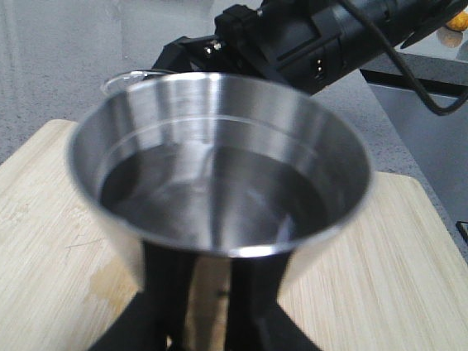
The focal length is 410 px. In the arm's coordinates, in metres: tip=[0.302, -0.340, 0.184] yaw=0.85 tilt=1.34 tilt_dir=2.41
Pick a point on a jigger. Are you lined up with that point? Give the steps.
Jigger: pixel (221, 189)
Where the gripper would land, going straight down: (202, 298)
Offset right in the image ~ 0.000 m
Offset up in the image ~ -0.007 m (as if seen from straight overhead; perspective puts the point's pixel above the landing spot)
Image right, in the arm's axes = (cos(yaw), sin(yaw)) = (cos(0.85), sin(0.85)) = (0.660, 0.751)
Image up, in the arm's axes = (-sin(yaw), cos(yaw)) = (-0.751, 0.660)
Move = offset right * image right + offset up * image up = 0.000 * (0.660, 0.751) + (-0.007) * (-0.751, 0.660) = (0.005, -0.005) m
Goal = tip + move = (0.302, -0.340) + (0.005, -0.005) = (0.307, -0.345) m
Length of the move = sqrt(0.005**2 + (-0.005)**2) = 0.007 m
Lined up (within 0.02 m)? 0.007 < 0.02, so yes
